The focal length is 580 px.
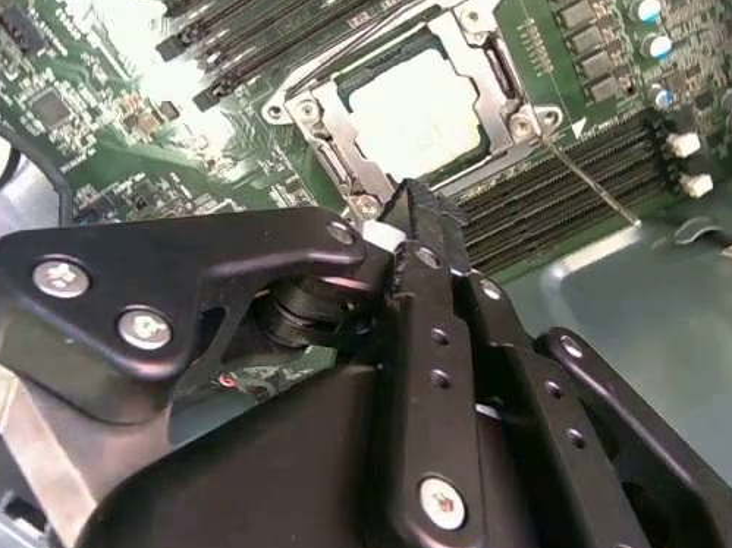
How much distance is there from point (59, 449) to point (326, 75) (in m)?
0.177

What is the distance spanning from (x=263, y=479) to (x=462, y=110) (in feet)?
0.601

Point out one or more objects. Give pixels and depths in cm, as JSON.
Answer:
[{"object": "cpu cover", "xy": [329, 144], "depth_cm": 22.6}]

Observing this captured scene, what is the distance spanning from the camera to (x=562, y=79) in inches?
8.65

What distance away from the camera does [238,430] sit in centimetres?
6.9

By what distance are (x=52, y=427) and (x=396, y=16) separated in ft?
0.605

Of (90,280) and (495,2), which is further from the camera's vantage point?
(495,2)

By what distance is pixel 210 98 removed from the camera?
22.2 cm

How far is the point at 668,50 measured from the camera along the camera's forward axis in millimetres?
207

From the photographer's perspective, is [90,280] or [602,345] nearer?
[90,280]

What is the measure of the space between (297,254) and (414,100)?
134mm

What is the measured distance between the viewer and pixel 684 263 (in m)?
0.225

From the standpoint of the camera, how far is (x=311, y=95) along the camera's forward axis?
218 mm

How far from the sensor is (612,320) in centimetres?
22.3

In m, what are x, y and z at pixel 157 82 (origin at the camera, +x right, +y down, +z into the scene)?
(-0.079, -0.072, 0.218)

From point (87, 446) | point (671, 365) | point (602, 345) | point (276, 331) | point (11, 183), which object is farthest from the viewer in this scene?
point (11, 183)

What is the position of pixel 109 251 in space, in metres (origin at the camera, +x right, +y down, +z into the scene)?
(-0.034, -0.003, 0.078)

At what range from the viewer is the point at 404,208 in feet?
0.495
